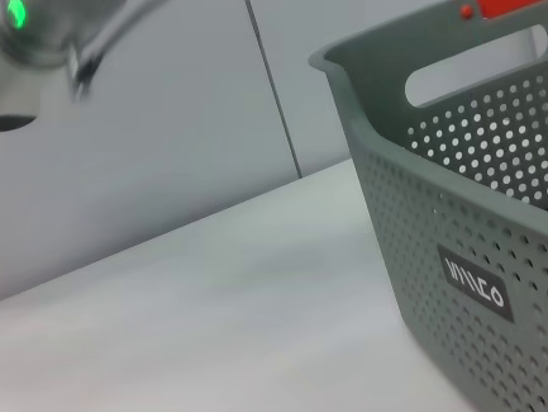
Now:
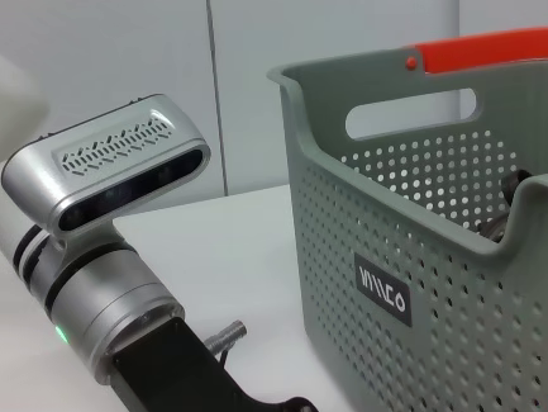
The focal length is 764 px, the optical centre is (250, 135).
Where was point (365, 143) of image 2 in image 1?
[431, 109]
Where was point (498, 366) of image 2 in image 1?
out of view
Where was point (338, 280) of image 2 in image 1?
[426, 273]
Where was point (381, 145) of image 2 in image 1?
[449, 107]
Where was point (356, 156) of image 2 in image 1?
[423, 125]
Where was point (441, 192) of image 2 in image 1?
[525, 143]
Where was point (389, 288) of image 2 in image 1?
[482, 281]
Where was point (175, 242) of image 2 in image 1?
[256, 239]
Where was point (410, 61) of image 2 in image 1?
[465, 10]
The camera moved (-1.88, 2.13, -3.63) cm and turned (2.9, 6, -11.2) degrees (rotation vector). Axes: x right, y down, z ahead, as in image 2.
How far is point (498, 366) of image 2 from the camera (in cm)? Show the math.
Same point in image 1: out of view, so can't triangulate
Depth by eye ~ 31.5 cm
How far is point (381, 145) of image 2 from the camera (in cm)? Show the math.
Same point in image 1: (449, 107)
Lens distortion: small
Corrected for the turn = (449, 107) rotated by (-2.9, -6, 11.2) degrees = (364, 176)
Shift in y = 176 - 145 = 31 px
Pixels from centre = 176 - 135 = 41 px
Depth = (focal length * move down - pixels from centre * move ahead) / shift = (764 * 2.13 - 41 * (-3.63)) / 31 = (1627.32 - (-148.83)) / 31 = 1776.15 / 31 = 57.3 cm
